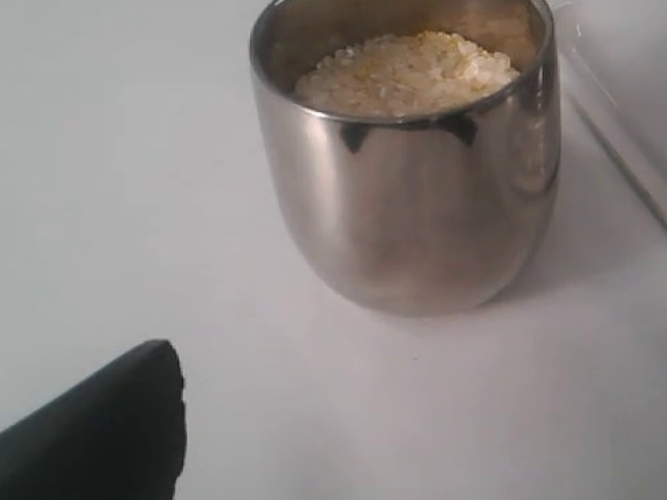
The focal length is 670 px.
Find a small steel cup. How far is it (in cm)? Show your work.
Position in the image: (414, 215)
Edges: (267, 149), (559, 119)
Span in pixels = √((559 − 267)² + (149 − 119)²) = 294 px
Real span ≈ 7.0 cm
Depth = focal length × real span ÷ span in pixels = 670 × 7.0 ÷ 294 = 16.0 cm
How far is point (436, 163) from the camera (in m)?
0.139
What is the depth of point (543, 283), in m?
0.192
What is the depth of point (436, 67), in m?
0.175
